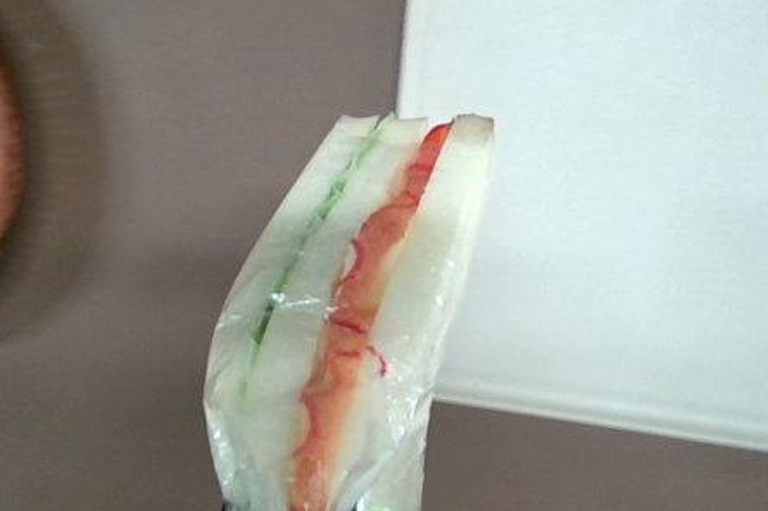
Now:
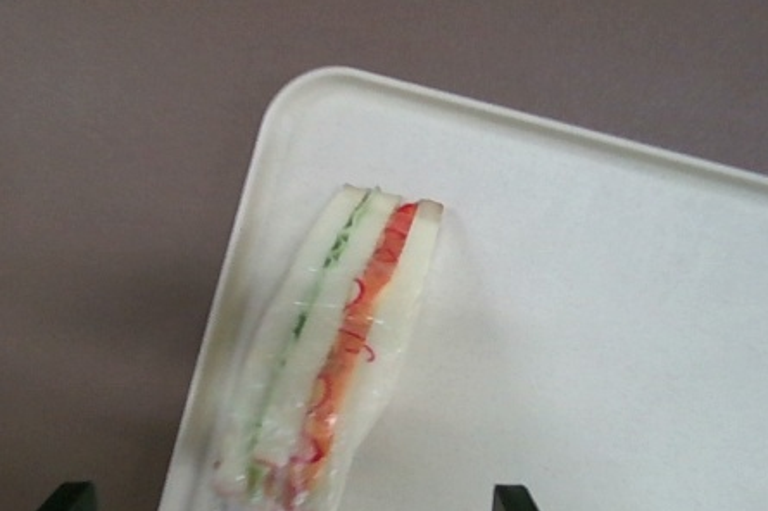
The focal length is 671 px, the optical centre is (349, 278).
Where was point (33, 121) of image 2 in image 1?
[225, 44]
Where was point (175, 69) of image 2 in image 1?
out of view
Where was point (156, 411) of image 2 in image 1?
hidden
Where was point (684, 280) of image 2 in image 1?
[760, 58]
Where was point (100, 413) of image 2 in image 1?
hidden
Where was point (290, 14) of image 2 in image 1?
out of view
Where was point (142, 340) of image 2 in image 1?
hidden
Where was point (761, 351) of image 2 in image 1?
out of view
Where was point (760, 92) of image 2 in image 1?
out of view
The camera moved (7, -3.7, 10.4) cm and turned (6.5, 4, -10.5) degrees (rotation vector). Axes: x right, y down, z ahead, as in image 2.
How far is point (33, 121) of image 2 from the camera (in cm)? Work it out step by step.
In image 1: (225, 44)
Lens distortion: small
With the camera's turn undone = (225, 44) rotated by (-6.5, -4, 10.5) degrees = (218, 101)
Disparity in x = 218 − 33 = 185 px
Pixels from centre = 218 − 349 = -131 px
Depth = (focal length × move right − pixels from centre × move ahead) / disparity = (671 × 7 − (-131) × 10.4) / 185 = (4697 − (-1362.4)) / 185 = 6059.4 / 185 = 32.8 cm
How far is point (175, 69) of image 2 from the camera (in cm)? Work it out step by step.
In image 1: out of view, so can't triangulate
Depth by eye ≈ 31.2 cm
